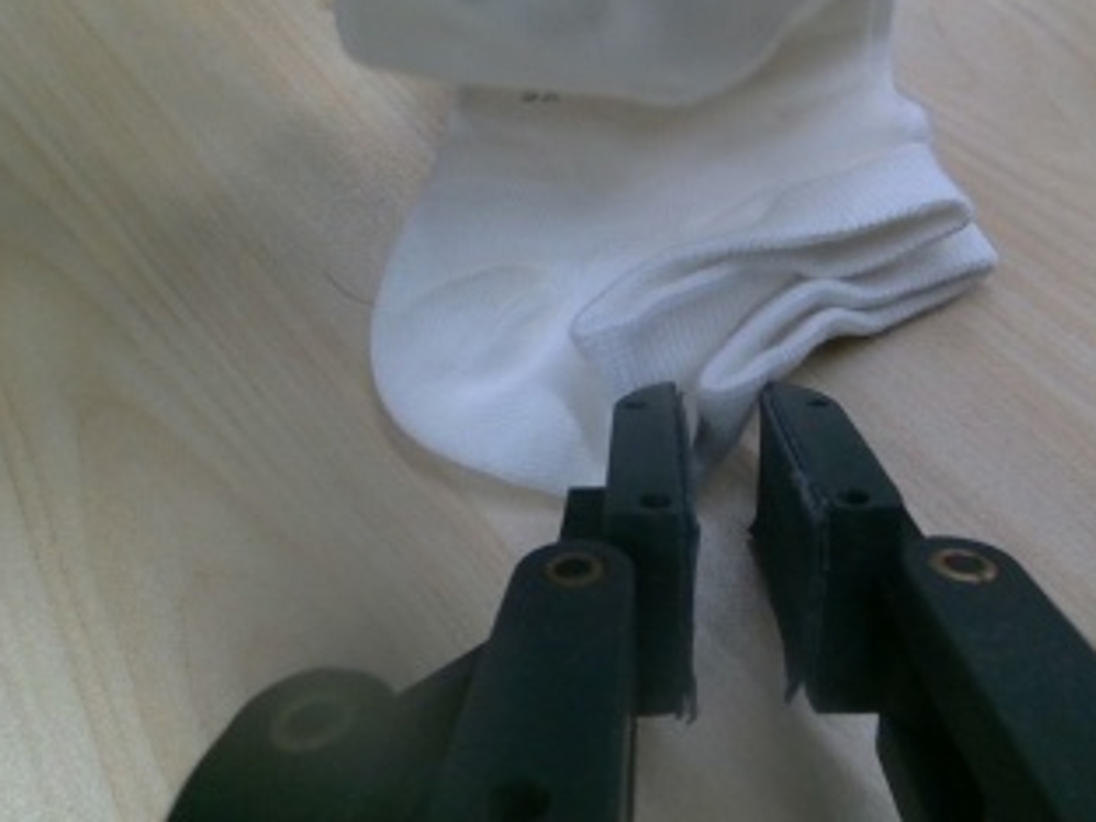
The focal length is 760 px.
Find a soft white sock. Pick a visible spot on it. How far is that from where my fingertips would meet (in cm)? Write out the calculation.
Where the fingertips would meet: pixel (713, 446), depth ≈ 11.2 cm
Soft white sock: pixel (646, 243), depth ≈ 12.2 cm
Forward = object depth − fingertip depth = 12.2 − 11.2 = 1.0 cm
Right of the fingertips ≈ -1.0 cm
Down from the fingertips ≈ -3.2 cm
Straight-line distance = √(forward² + right² + down²) = √(1.0² + (-1.0)² + (-3.2)²) = 3.5 cm
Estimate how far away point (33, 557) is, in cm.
11.1
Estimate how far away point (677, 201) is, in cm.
12.6
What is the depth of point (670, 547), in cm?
7.0
